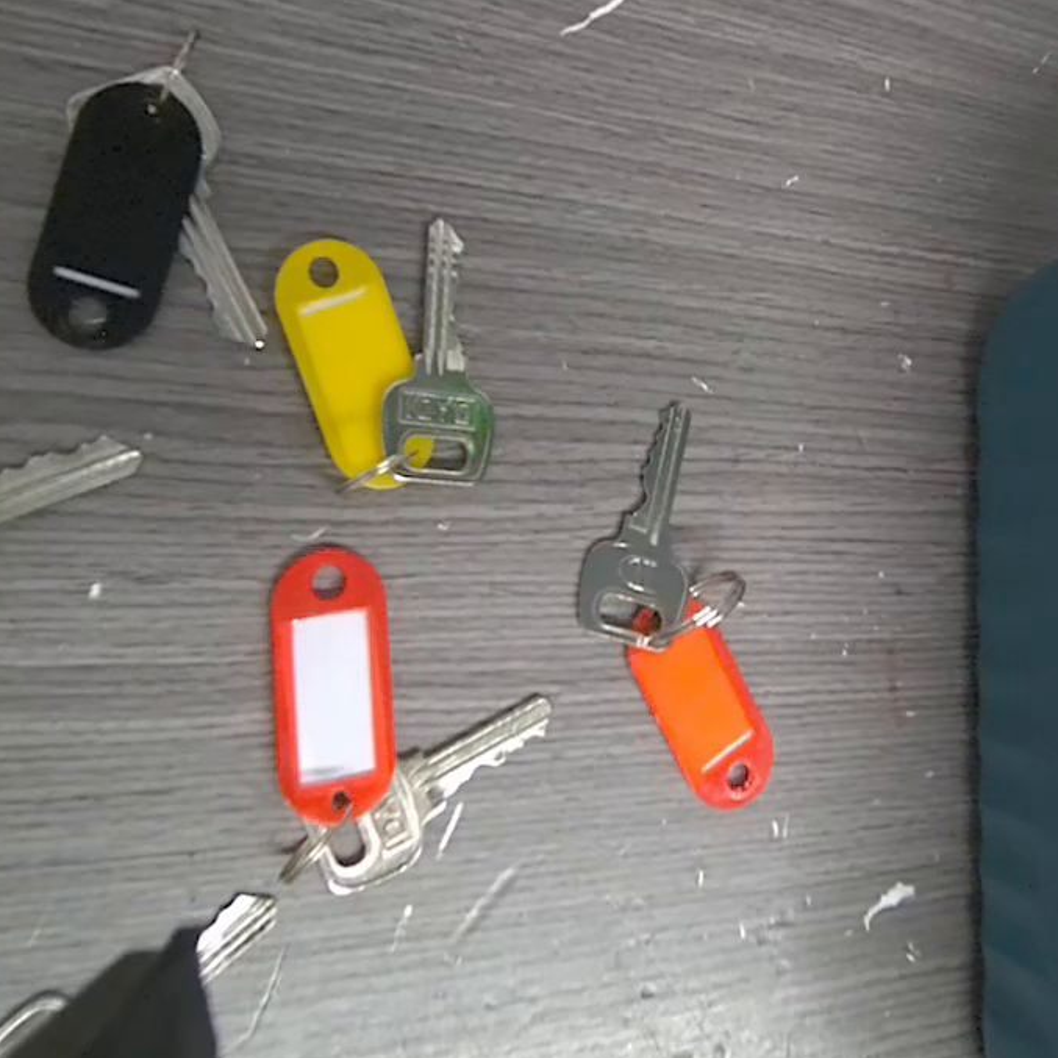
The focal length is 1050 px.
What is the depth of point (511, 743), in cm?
22.3
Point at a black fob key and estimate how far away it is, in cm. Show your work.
Location: (136, 146)
Endpoints: (77, 346), (155, 84)
Span in the image = √((155 - 77)² + (346 - 84)²) = 273 px
Actual span ≈ 4.9 cm
Distance = focal length · actual span / span in the image = 1050 · 4.9 / 273 = 18.8 cm
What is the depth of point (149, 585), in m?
0.20
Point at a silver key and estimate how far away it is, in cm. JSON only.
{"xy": [636, 582], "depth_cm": 23.7}
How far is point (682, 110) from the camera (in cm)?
25.7
